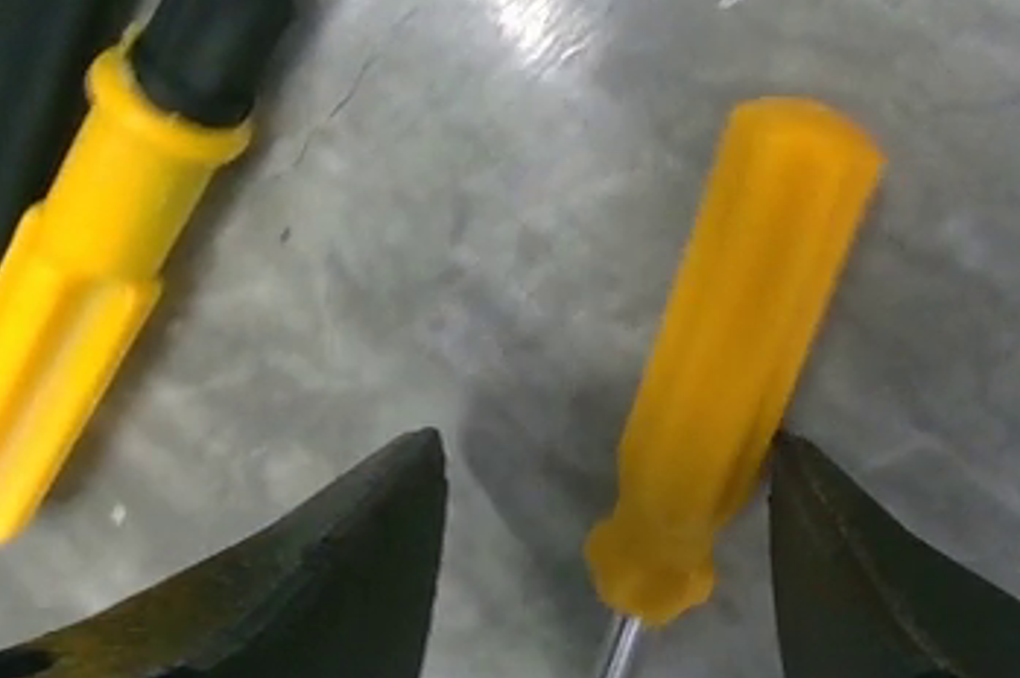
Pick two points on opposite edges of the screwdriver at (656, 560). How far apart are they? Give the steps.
Physical size ≈ 1.7 cm
Opposite edges: (591, 534), (711, 582)
Apparent size = sqrt((711 - 591)^2 + (582 - 534)^2) = 129 px
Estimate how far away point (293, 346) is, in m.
0.160
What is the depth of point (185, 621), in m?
0.085
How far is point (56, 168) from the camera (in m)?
0.151
